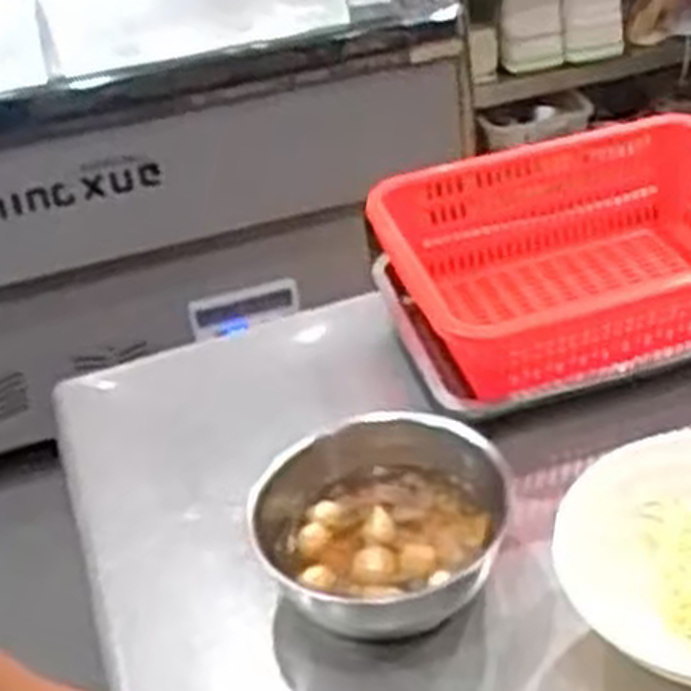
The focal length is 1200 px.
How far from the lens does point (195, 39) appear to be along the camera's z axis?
2.733 metres

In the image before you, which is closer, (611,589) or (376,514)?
(611,589)

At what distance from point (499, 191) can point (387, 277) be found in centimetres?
16.6

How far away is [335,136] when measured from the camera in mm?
1924

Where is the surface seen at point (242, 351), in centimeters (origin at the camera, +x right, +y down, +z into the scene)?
(-11.1, 0.4, 134.2)

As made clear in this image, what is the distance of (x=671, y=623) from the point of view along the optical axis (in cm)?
86.0

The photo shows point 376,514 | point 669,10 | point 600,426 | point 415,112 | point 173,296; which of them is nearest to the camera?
point 376,514

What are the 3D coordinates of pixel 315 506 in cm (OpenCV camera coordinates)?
(-2.2, 12.5, 98.6)

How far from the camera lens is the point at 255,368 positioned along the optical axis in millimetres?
1326

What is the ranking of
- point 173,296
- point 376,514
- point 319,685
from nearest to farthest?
1. point 319,685
2. point 376,514
3. point 173,296

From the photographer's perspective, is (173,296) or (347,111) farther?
(173,296)

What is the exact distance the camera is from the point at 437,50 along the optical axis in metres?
2.019

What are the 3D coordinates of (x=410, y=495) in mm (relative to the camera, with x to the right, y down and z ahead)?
(54, 119, 990)

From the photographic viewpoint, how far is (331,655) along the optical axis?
2.945ft

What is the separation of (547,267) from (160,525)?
1.609 ft

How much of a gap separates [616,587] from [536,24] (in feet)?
6.123

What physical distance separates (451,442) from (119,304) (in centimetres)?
129.0

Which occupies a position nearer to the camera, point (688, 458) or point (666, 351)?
point (688, 458)

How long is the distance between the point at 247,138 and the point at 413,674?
123.6 cm

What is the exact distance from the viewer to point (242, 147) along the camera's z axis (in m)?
1.963

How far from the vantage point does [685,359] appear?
1099 millimetres

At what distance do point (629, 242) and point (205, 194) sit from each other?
35.72 inches

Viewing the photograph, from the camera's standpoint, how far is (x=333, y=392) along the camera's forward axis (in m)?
1.281
